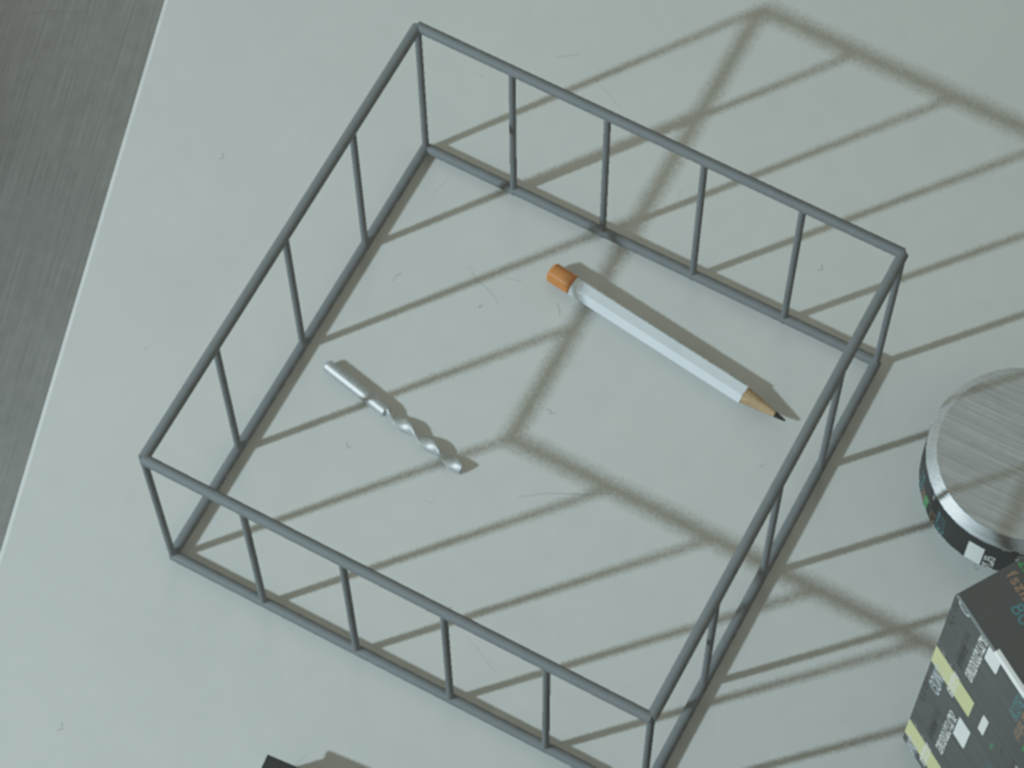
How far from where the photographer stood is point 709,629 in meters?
1.224

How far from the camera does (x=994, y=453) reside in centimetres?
129.7

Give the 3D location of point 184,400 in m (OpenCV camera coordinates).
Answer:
(-0.131, 0.007, 1.225)

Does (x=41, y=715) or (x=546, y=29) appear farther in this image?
(x=546, y=29)

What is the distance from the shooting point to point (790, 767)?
1.278 meters

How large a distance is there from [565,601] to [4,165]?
1091mm

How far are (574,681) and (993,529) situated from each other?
0.215 m

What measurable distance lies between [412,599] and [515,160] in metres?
0.252

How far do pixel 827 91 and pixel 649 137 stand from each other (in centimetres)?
16.6

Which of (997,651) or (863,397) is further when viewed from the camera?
(863,397)

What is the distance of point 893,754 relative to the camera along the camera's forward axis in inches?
50.41

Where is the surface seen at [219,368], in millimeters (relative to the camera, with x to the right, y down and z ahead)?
(-120, -6, 1253)

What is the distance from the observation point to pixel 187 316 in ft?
4.476

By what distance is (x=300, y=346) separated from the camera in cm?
135.2

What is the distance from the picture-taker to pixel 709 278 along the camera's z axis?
136.4 centimetres

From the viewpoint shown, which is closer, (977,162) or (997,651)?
(997,651)

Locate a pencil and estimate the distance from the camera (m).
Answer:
(657, 339), 1.349 m

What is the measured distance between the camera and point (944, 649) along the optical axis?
45.92 inches
